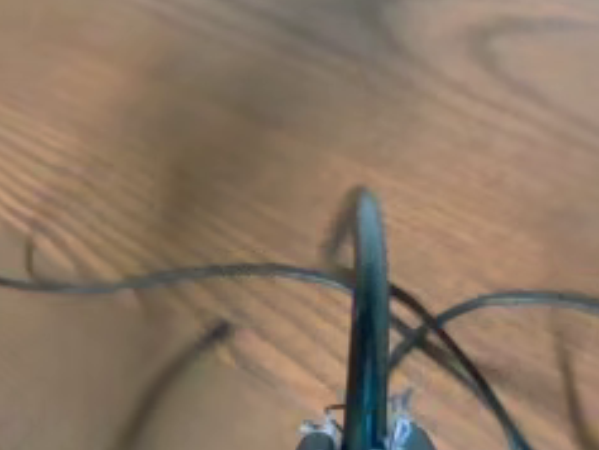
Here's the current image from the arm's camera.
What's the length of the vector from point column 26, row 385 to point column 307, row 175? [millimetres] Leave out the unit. 208
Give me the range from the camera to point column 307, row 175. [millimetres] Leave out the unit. 503
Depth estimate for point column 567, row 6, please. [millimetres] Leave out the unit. 500
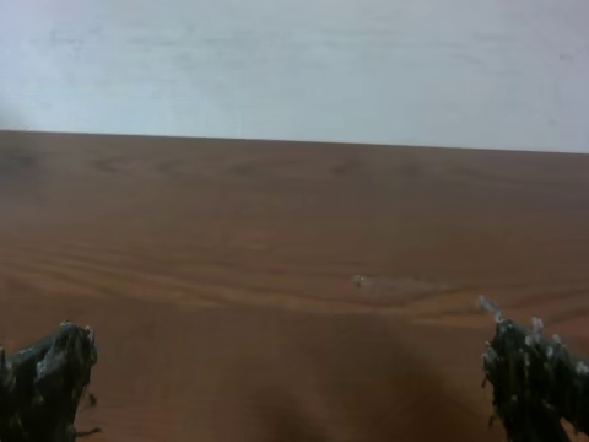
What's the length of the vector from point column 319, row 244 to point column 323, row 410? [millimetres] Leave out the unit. 169
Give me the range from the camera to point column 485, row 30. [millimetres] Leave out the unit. 509
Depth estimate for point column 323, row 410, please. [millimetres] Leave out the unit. 250
